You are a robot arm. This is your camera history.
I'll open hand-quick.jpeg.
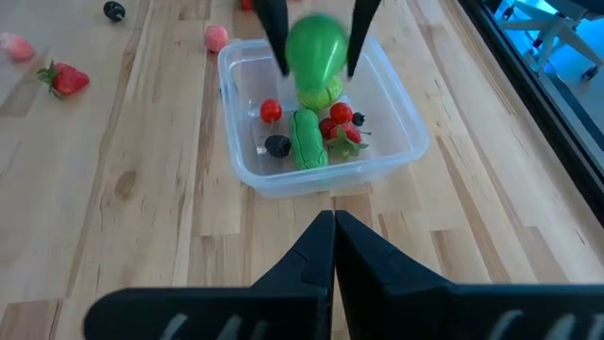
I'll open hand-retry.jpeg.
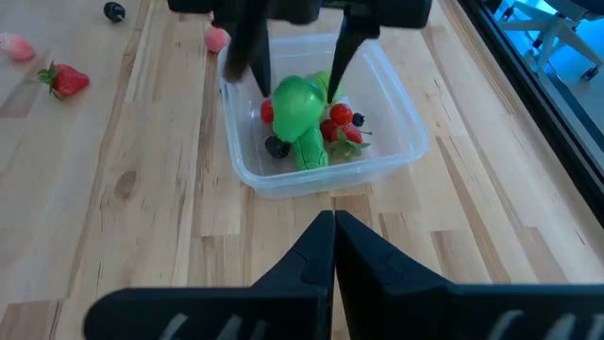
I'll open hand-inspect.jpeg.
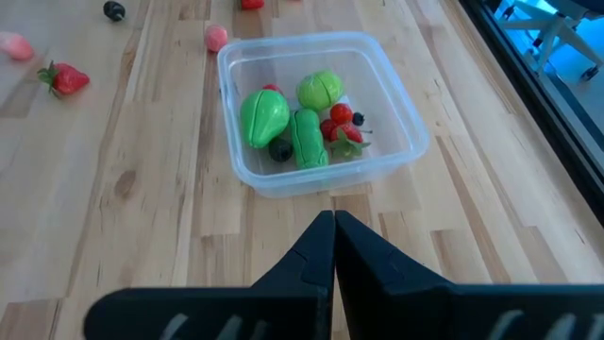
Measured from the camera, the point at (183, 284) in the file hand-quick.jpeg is 25.4 centimeters away.
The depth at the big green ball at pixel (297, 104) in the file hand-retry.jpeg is 29.2 centimeters.
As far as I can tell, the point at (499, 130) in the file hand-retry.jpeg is 37.5 centimeters from the camera.
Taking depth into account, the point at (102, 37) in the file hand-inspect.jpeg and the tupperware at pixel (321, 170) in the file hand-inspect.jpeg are 36.0 centimeters apart.
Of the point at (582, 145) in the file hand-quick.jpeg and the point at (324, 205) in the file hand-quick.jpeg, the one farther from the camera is the point at (582, 145) in the file hand-quick.jpeg.
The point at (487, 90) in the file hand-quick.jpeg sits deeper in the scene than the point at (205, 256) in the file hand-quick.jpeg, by 14.3 centimeters.
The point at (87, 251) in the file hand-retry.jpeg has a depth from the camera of 26.1 centimeters.
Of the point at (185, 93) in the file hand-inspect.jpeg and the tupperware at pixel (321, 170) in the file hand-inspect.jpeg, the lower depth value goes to the tupperware at pixel (321, 170) in the file hand-inspect.jpeg.
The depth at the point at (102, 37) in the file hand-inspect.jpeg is 39.7 centimeters.
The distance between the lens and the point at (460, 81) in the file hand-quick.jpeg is 41.5 centimeters.
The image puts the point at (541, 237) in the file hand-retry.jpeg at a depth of 30.6 centimeters.
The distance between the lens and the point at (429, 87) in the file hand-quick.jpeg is 40.4 centimeters.
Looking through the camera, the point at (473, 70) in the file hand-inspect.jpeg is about 43.0 centimeters away.
